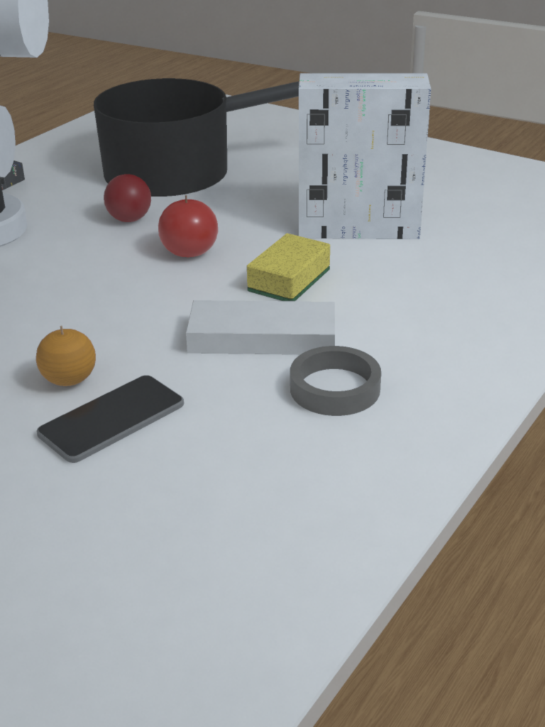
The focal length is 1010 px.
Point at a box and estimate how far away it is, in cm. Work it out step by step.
Location: (362, 155)
Endpoints: (364, 73), (364, 238)
Size in the image = 238 - 73 = 165 px
Actual size ≈ 21.8 cm
Depth = focal length * actual size / size in the image = 1010 * 21.8 / 165 = 133.4 cm
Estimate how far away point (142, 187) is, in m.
1.40
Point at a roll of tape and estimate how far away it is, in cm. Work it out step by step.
Location: (335, 398)
Endpoints: (290, 380), (380, 380)
Size in the image = 380 - 290 = 90 px
Actual size ≈ 9.4 cm
Depth = focal length * actual size / size in the image = 1010 * 9.4 / 90 = 105.5 cm
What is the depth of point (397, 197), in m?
1.34
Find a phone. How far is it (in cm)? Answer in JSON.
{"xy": [109, 418], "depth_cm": 103.1}
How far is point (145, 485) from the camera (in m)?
0.96
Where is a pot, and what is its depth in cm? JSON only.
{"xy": [175, 143], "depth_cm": 145.7}
